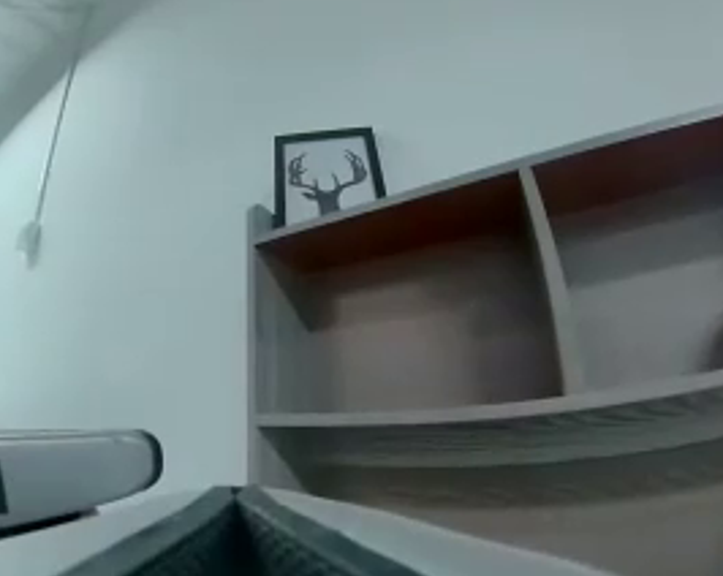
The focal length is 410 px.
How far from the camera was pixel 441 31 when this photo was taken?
637 millimetres

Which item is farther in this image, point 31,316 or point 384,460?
point 31,316

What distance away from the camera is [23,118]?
1.475 m

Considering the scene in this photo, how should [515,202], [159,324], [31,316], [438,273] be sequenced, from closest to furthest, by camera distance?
[515,202]
[438,273]
[159,324]
[31,316]

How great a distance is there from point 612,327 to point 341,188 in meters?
0.376

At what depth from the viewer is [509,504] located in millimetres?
437

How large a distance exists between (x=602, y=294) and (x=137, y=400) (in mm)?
772

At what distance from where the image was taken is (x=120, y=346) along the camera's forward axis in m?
0.757

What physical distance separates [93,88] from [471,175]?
140.2 centimetres

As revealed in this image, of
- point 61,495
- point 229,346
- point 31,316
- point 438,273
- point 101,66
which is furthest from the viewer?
point 101,66

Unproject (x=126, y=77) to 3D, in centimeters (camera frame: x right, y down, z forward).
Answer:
(-70.4, -68.5, 106.2)

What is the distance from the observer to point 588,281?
1.553 ft

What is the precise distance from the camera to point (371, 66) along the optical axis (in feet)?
2.212

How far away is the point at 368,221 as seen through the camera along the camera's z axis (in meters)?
0.463

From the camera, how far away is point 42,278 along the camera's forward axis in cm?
98.2

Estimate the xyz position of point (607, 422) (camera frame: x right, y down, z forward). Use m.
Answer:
(0.259, 0.134, 0.411)

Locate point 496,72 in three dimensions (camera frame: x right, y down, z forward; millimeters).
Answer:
(210, -312, 584)

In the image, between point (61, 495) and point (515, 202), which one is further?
point (515, 202)

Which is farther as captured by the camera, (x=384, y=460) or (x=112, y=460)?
(x=384, y=460)

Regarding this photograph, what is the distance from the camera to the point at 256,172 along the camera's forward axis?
2.355 feet

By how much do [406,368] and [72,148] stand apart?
130.4 cm

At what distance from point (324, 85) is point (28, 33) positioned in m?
2.050

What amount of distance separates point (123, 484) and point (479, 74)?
66.7cm
